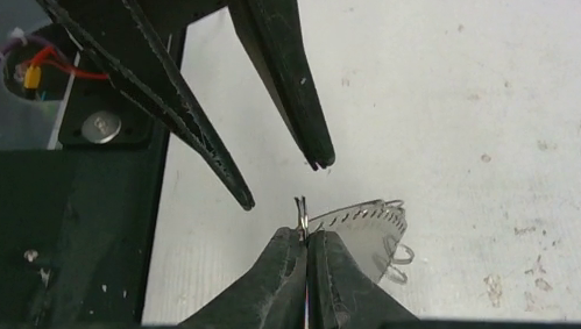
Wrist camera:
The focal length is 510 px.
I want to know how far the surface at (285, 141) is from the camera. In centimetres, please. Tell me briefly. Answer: It's 39.0 cm away.
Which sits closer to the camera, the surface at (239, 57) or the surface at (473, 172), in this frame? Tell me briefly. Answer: Going with the surface at (473, 172).
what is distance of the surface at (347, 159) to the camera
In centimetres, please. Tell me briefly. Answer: Somewhere near 37.7 cm.
